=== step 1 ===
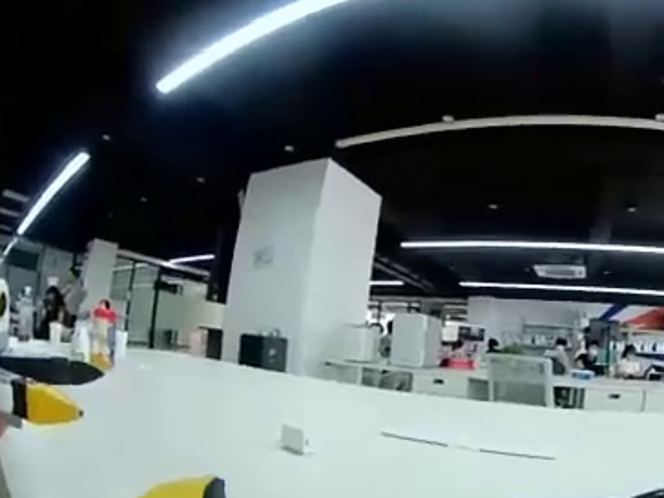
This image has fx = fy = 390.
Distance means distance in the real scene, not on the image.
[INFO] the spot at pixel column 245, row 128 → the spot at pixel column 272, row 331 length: 1.9m
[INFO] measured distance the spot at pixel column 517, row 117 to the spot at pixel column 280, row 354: 2.7m
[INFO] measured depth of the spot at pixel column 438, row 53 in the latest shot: 2.3m
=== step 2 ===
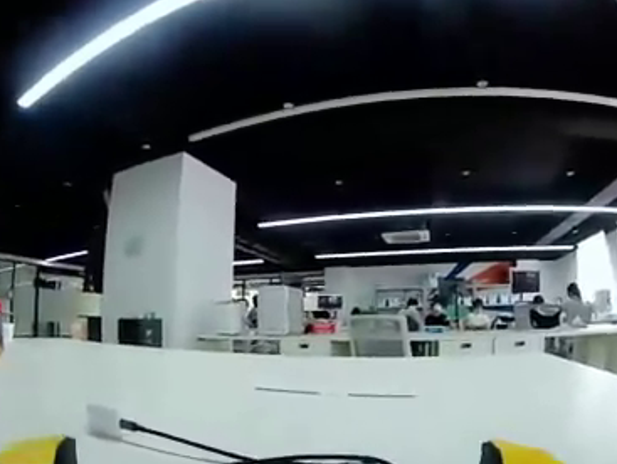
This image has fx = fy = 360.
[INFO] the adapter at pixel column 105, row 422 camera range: 0.3m
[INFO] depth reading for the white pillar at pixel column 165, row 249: 3.2m
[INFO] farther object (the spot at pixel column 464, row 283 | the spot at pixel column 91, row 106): the spot at pixel column 464, row 283
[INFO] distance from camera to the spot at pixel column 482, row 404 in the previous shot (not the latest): 1.0m
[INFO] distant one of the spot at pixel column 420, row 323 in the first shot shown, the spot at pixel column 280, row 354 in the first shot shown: the spot at pixel column 280, row 354 in the first shot shown
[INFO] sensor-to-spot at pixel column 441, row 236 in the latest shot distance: 5.6m
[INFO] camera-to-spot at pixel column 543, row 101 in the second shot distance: 2.7m
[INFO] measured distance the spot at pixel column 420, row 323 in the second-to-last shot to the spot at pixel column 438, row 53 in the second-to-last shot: 1.9m
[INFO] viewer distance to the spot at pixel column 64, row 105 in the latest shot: 2.5m
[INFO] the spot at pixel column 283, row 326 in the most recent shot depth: 2.7m
